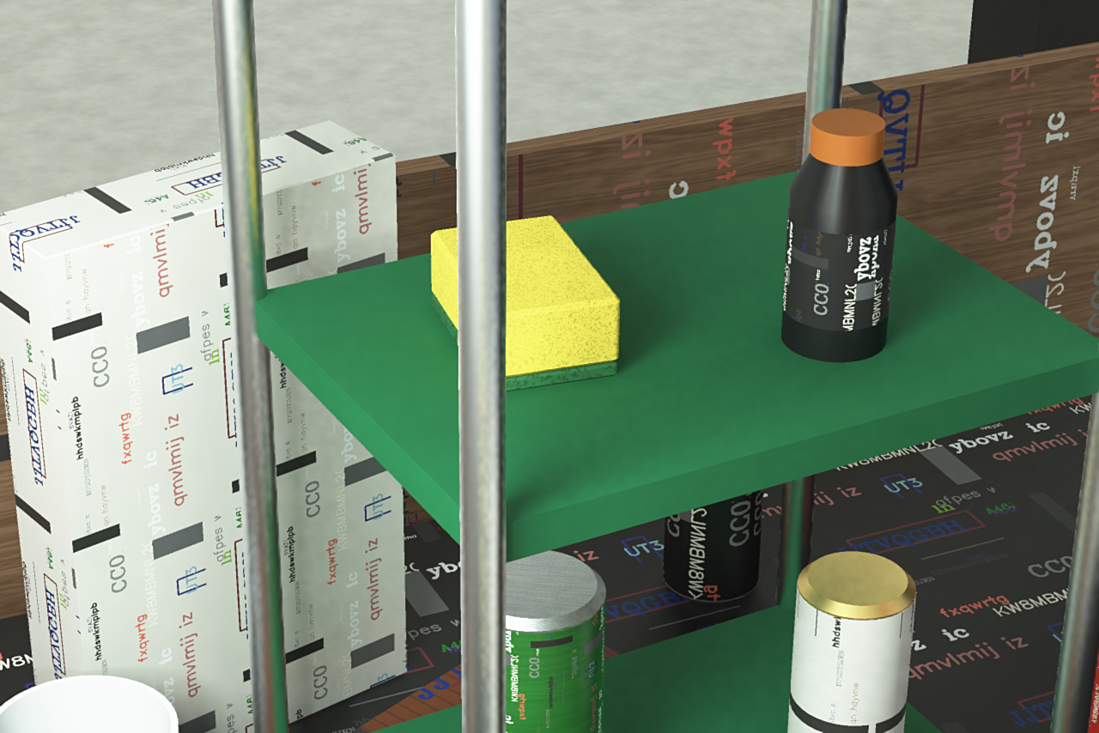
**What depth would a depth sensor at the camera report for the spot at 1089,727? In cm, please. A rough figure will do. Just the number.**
125

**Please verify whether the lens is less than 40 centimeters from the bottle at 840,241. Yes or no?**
No

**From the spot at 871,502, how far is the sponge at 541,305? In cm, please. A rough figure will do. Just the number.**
51

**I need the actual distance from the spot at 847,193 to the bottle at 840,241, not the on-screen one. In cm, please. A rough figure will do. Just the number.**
2

